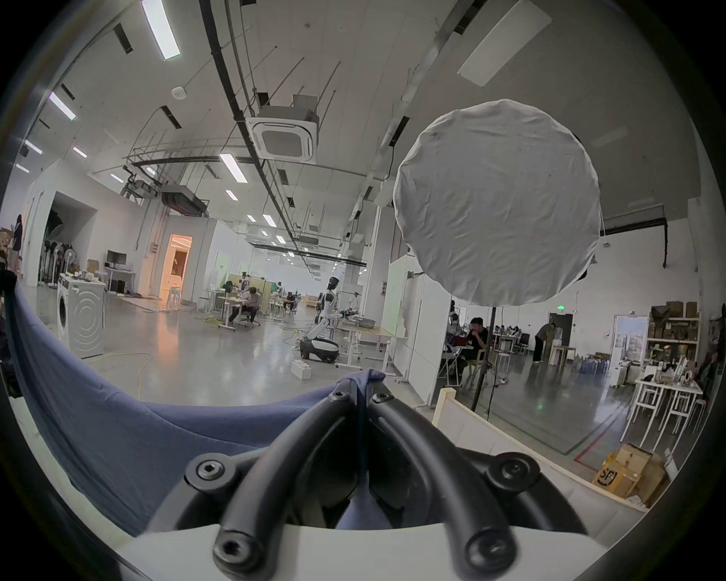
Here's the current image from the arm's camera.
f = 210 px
(1) Which of the spot at pixel (216, 294) or the spot at pixel (357, 150) is the shorter distance from the camera?
Solution: The spot at pixel (357, 150).
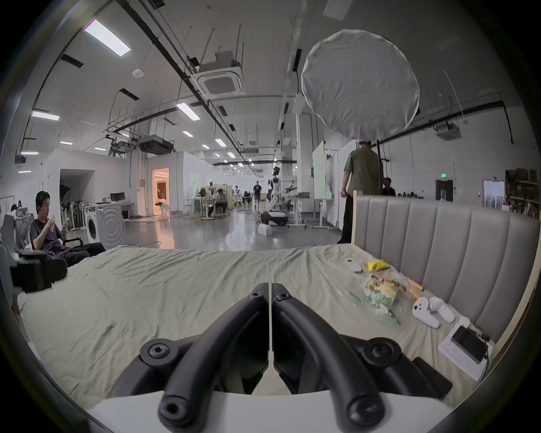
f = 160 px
(2) Which of the spot at pixel (349, 121) or the spot at pixel (388, 202) is the shorter distance from the camera?
Solution: The spot at pixel (388, 202).
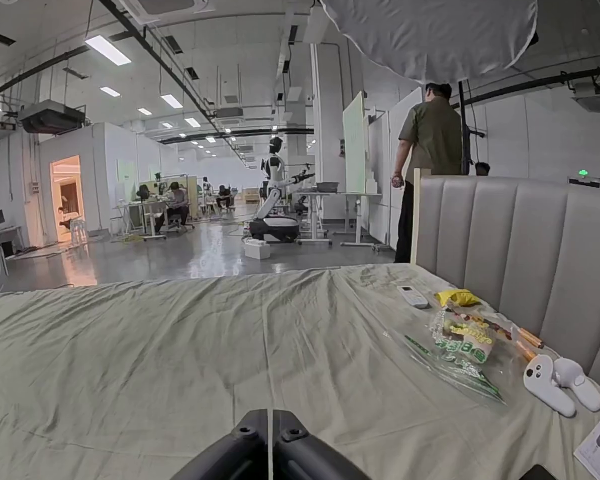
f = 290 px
(3) Which of the spot at pixel (107, 216) or the spot at pixel (336, 305) is the shorter distance from the camera?
Solution: The spot at pixel (336, 305).
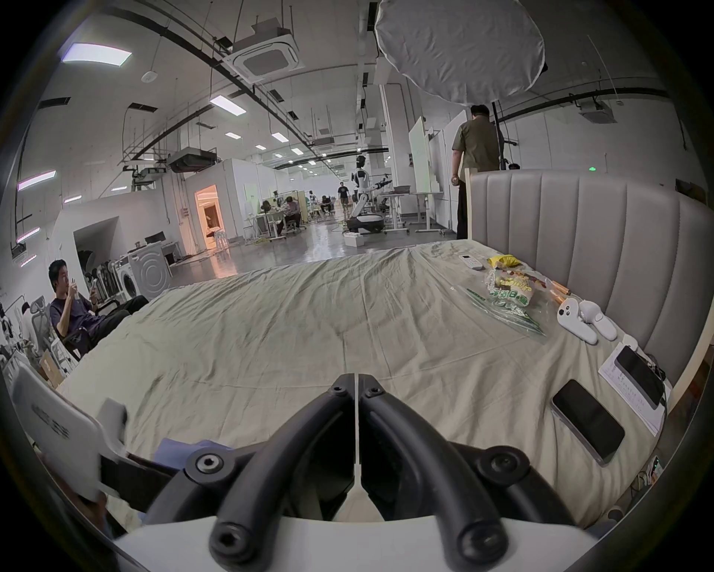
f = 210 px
(4) Which of the spot at pixel (243, 216) or the spot at pixel (347, 282) is the shorter distance from the camera?
Solution: The spot at pixel (347, 282).
